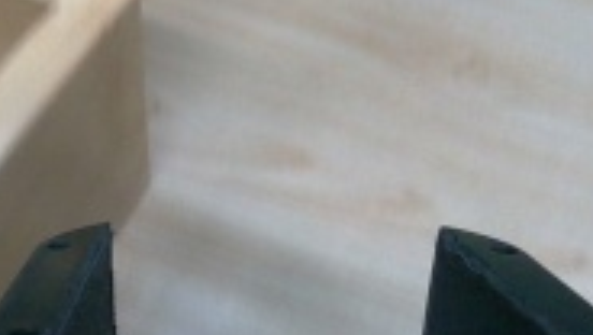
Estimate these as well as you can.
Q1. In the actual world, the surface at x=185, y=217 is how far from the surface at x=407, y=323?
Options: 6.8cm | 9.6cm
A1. 6.8cm

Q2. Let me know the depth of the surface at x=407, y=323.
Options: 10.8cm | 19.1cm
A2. 19.1cm

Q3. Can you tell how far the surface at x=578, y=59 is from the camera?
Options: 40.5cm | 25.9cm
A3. 25.9cm

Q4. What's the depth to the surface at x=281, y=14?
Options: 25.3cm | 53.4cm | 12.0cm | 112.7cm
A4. 25.3cm

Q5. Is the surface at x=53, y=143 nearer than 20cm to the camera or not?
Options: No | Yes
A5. Yes

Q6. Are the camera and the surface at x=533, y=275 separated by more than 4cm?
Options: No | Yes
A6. Yes

